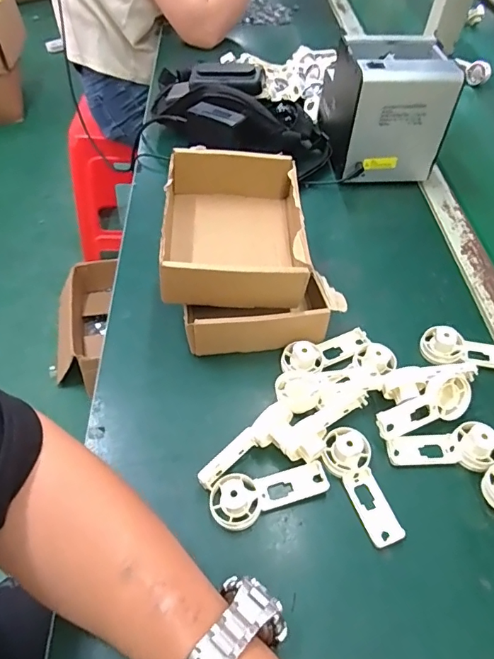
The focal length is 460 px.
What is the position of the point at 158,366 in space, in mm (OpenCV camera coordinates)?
(-85, 36, 444)

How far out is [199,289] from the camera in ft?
1.33

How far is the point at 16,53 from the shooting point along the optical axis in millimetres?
2004

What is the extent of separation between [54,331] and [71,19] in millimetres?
854

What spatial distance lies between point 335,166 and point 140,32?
0.65 metres

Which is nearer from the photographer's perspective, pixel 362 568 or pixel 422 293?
pixel 362 568

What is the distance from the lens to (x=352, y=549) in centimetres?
34.6

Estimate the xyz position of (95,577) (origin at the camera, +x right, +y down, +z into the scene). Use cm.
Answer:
(-9.2, 15.0, 27.8)

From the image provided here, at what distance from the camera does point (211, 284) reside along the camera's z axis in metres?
0.40

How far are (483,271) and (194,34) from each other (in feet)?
2.36

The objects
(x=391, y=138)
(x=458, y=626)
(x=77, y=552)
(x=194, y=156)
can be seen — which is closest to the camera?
(x=77, y=552)

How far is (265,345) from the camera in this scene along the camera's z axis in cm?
44.9

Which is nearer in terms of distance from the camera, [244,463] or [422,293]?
[244,463]

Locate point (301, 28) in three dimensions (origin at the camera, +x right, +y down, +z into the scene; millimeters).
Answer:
(123, -683, 1044)

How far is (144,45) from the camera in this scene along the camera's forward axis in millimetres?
1026

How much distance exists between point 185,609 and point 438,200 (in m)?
0.58

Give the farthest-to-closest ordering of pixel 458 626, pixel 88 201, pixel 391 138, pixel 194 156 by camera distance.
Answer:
pixel 88 201, pixel 391 138, pixel 194 156, pixel 458 626

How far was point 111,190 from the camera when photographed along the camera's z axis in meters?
1.33

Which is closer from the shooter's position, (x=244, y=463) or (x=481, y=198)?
(x=244, y=463)

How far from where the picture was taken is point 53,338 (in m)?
1.44

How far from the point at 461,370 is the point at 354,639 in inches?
9.40

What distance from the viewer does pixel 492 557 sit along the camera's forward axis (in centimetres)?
34.3

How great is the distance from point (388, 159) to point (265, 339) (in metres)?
0.34
